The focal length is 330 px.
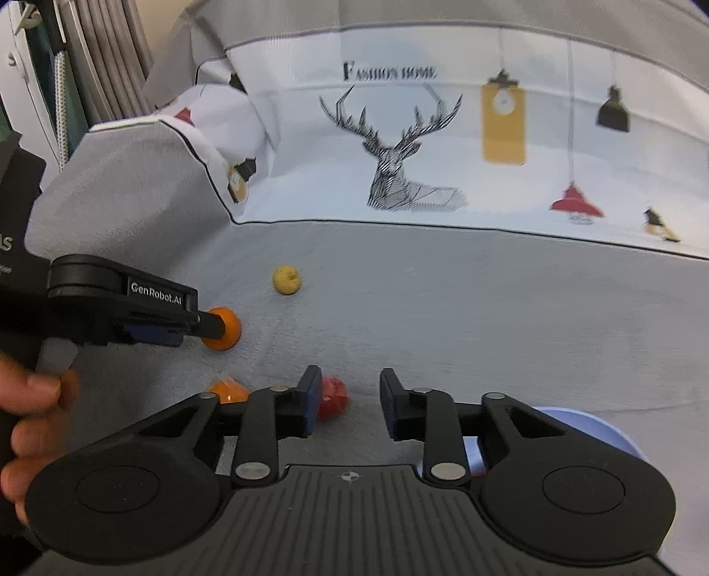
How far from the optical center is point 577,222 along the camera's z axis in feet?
1.099

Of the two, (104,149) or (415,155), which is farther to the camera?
(415,155)

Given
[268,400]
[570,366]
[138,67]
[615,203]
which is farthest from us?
[138,67]

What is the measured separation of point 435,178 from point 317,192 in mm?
162

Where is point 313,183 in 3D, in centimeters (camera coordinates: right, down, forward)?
(-5.5, -16.3, 45.2)

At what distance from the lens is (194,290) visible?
0.593 feet

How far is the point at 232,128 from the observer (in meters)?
0.393

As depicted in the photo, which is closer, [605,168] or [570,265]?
[570,265]

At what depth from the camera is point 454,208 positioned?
1.245 feet

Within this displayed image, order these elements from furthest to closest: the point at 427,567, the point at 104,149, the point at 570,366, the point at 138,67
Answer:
the point at 138,67 → the point at 104,149 → the point at 570,366 → the point at 427,567

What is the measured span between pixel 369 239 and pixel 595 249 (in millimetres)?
269

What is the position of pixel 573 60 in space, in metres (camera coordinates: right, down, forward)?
(0.295, -0.315, 0.279)

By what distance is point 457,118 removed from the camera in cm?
38.6

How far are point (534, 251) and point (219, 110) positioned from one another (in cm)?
43.3

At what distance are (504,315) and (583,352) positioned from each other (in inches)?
3.22

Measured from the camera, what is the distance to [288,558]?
3.6 centimetres

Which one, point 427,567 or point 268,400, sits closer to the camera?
point 427,567

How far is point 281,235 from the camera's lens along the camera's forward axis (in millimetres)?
393

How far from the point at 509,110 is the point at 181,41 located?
0.580 metres

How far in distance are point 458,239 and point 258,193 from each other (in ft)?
0.957

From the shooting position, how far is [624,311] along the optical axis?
245 mm

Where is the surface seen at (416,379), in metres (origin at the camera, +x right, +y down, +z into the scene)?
(0.050, 0.063, 0.247)

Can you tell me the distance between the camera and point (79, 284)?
4.54 inches
